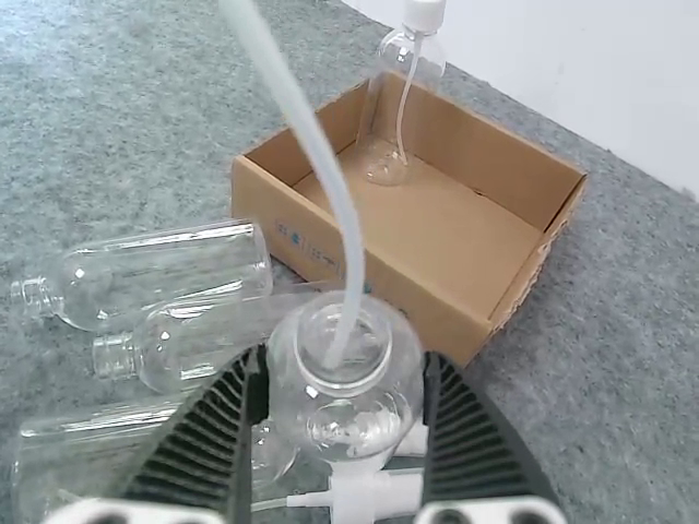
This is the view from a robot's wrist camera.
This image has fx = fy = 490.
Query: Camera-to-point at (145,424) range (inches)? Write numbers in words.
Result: Eight inches.
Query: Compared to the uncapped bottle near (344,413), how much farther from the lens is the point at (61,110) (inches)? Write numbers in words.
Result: Nine inches.
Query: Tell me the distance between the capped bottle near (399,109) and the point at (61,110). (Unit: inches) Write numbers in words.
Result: Nine inches.
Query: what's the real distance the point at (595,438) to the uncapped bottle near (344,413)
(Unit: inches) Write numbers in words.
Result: Eight inches.
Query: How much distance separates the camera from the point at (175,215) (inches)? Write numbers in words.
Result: Twelve inches.
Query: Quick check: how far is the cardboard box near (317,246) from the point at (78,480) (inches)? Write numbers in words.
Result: Six inches.
